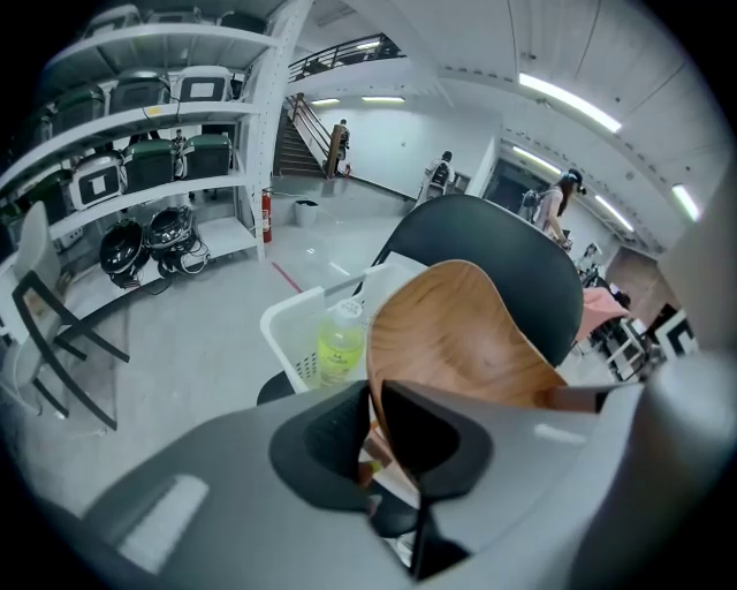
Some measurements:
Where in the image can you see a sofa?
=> I don't see any sofa in this image.
which one closer to camera, the surface at (238,225) or the surface at (423,403)?
=> Of the surface at (238,225) and the surface at (423,403), the camera is closer to the surface at (423,403).
Please report how much more distance separates the camera from the surface at (361,143) than from the surface at (347,271).
=> With the surface at (347,271) set to zero depth, the surface at (361,143) sits at 2521 mm.
Locate the fire extinguisher and estimate the distance from the camera (mm).
=> (267,216), 1245 mm
